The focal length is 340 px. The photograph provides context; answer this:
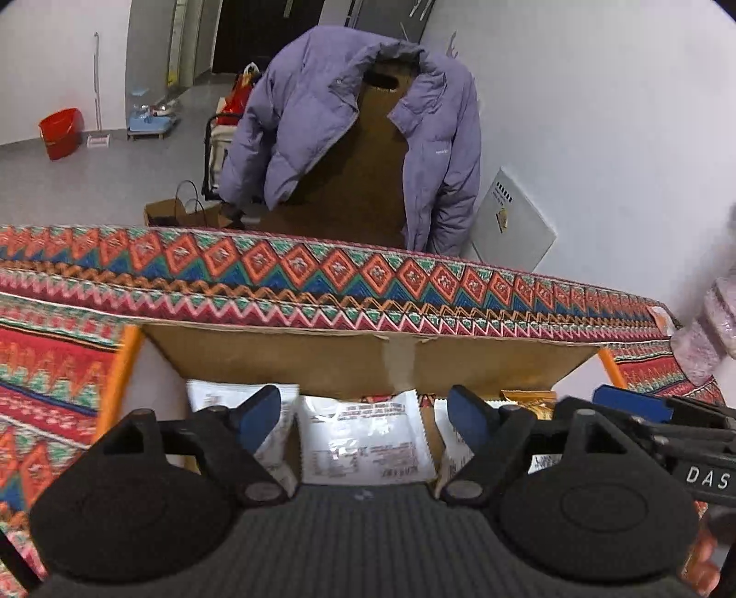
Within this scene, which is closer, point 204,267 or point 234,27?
point 204,267

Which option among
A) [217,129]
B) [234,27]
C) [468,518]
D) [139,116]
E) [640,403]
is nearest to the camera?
[468,518]

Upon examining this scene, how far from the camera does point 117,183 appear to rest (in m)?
1.47

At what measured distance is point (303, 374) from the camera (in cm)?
19.5

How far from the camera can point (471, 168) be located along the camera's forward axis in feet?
2.79

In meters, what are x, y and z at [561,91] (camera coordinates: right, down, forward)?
(0.642, -0.709, 0.829)

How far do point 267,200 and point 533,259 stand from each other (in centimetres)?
82.6

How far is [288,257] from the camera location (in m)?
0.30

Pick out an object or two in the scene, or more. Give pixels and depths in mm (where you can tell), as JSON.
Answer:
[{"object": "purple jacket", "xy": [322, 106], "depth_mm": 714}, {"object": "open cardboard box", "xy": [322, 359], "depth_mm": 189}, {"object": "white snack packet", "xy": [368, 444], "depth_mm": 195}, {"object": "patterned tablecloth", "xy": [276, 272], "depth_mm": 286}, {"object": "pink vase", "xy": [709, 341]}]

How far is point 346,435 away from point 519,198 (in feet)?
3.64

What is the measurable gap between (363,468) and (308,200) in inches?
33.20

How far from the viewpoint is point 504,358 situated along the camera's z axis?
0.22 meters

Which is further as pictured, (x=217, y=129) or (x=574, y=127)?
(x=217, y=129)

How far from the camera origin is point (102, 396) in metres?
0.17

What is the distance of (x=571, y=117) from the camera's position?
31.76 inches

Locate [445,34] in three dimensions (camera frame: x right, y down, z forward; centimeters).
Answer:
(49.3, -168.1, 158.4)

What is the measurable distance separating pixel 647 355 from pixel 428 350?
0.41 metres

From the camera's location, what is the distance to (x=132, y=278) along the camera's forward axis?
0.774 feet
